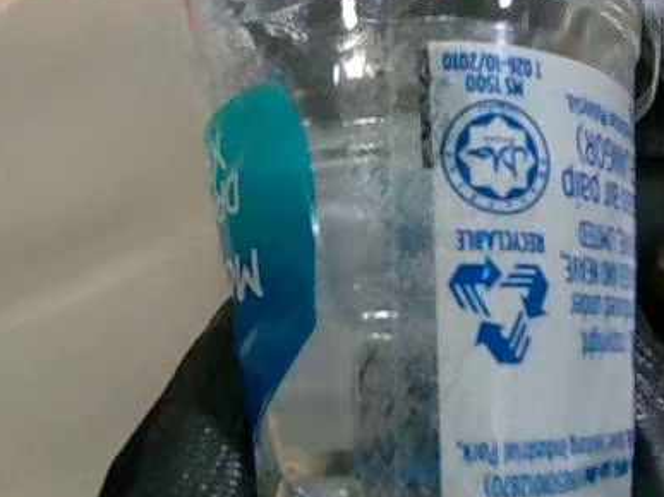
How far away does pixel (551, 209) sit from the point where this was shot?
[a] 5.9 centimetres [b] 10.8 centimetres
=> [a] 5.9 centimetres
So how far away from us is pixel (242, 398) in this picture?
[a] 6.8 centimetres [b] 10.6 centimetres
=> [a] 6.8 centimetres
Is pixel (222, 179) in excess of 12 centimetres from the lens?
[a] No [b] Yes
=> [a] No
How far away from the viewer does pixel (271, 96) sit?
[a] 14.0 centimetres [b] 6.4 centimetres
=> [b] 6.4 centimetres
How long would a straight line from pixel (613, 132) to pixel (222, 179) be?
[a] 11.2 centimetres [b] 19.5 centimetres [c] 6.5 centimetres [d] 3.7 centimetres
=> [d] 3.7 centimetres
